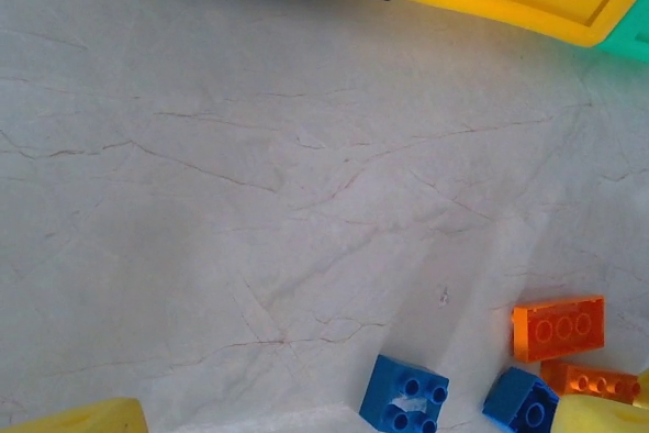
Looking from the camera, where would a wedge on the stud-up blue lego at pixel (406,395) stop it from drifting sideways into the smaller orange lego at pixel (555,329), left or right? right
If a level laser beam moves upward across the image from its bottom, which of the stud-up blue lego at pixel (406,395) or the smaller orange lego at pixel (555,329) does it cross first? the stud-up blue lego
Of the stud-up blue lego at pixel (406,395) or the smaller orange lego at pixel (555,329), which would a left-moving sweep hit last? the stud-up blue lego
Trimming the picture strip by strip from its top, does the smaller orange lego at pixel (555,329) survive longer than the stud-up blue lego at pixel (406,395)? no
